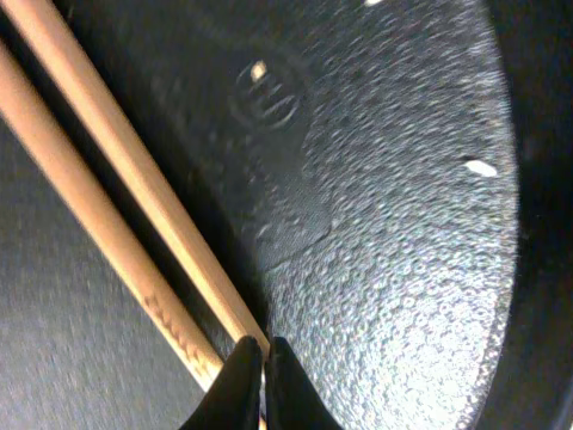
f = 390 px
Say whether the surface at (437,384) sits closer to the lens than the surface at (119,29) does.

Nope

Say whether the surface at (5,348) sits closer to the lens than the surface at (133,100) does.

Nope

Work out how far the surface at (463,357) is from the camera's viewpoint. [millimetres]

100

How far is the surface at (439,198) from me, looking through this camera, in millimetres?

88

What is the distance between the surface at (5,348) and the surface at (325,258), measured point to point, in millimetres?

93

Find the depth of the surface at (325,258). [millimetres]

93

Using depth, how far is the surface at (119,29) from the surface at (463,357), in millimetres?

111

